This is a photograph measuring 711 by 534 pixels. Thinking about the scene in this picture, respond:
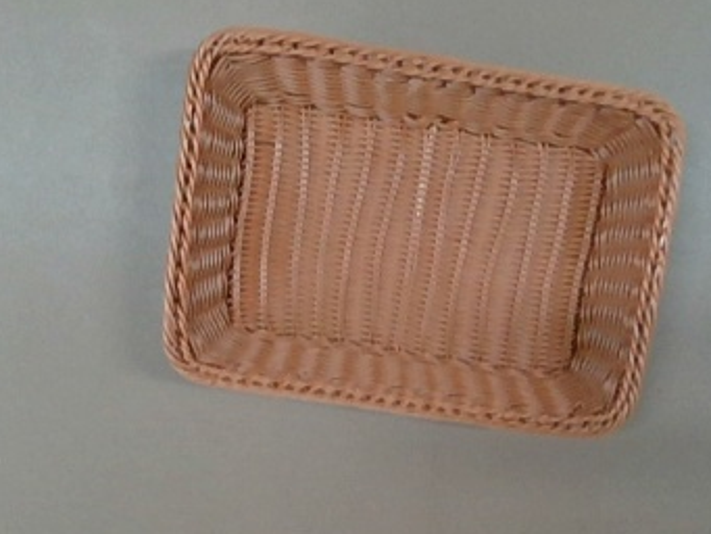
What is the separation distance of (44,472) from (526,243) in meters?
0.424

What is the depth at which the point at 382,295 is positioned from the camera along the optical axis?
632mm

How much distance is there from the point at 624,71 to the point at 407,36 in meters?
0.168

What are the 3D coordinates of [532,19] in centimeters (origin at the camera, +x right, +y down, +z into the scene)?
(13.3, -18.4, 63.0)

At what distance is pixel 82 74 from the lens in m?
0.626

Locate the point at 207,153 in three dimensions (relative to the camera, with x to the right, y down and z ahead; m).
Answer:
(-0.103, -0.078, 0.580)

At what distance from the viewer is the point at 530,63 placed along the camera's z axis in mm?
631

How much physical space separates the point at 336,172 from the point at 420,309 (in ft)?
0.404

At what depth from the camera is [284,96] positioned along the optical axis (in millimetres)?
614

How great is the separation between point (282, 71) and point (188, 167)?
3.76 inches

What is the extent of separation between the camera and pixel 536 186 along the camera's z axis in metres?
0.630

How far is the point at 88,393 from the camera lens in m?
0.635

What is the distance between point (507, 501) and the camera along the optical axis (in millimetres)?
644

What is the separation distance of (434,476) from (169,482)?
215 millimetres

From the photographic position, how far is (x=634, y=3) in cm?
63.1

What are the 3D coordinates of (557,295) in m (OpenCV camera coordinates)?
(0.159, 0.023, 0.634)

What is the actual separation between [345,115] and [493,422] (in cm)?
25.4

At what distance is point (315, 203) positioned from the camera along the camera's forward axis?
627mm
